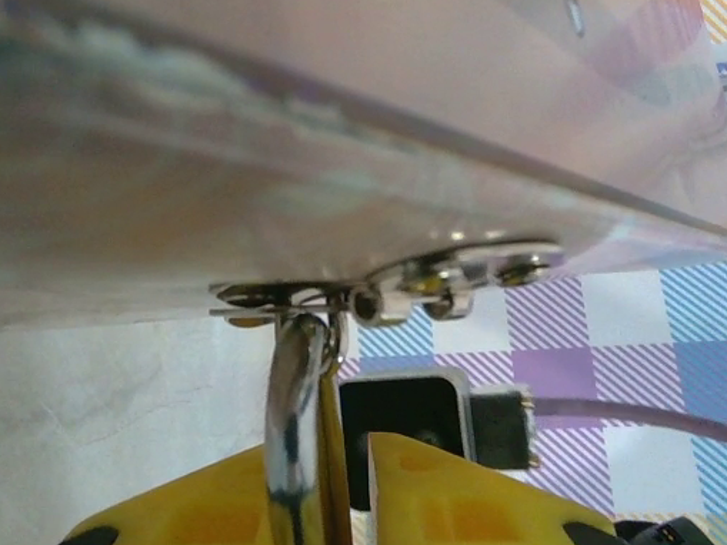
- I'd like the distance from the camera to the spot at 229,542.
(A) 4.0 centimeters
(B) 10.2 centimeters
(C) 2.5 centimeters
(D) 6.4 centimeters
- (D)
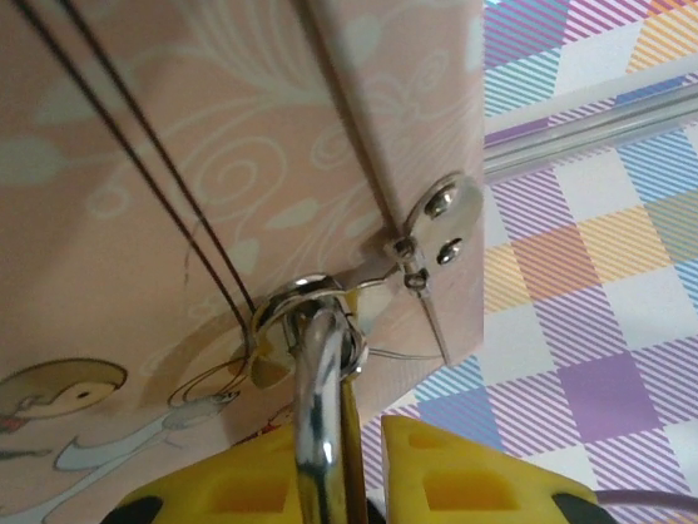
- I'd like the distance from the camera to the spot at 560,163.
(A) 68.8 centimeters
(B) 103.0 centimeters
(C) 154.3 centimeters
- (A)
